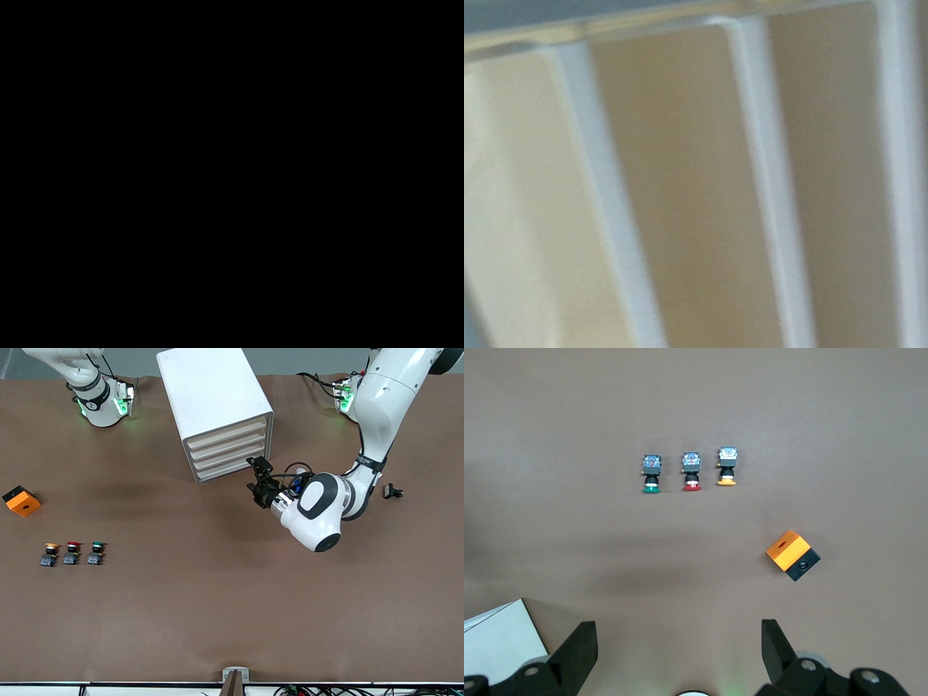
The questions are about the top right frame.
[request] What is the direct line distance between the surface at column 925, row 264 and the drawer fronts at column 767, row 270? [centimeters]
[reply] Approx. 8.1 cm.
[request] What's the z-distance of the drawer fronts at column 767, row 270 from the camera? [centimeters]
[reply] Approx. 26.9 cm.
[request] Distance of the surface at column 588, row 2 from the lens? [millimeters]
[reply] Approx. 218 mm.
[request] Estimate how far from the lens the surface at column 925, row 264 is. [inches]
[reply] Approx. 11.1 in.
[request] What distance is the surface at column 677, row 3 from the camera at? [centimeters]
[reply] Approx. 22.6 cm.
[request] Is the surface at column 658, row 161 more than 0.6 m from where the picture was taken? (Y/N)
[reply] N.
